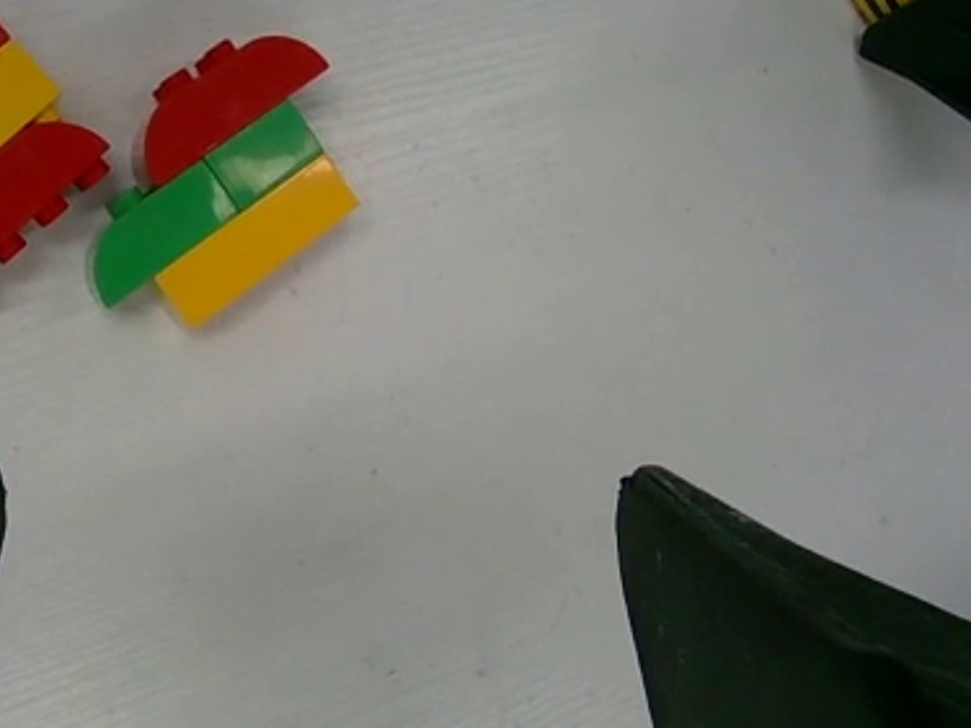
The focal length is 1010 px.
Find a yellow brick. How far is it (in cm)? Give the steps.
Location: (306, 205)
Endpoints: (174, 304), (342, 180)
Size in pixels = sqrt((342 - 174)^2 + (304 - 180)^2) = 209 px
Real size: about 6.2 cm
Depth = focal length * real size / size in pixels = 1010 * 6.2 / 209 = 30.0 cm
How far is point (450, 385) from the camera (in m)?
0.353
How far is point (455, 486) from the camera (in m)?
0.357
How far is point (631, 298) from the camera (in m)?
0.372
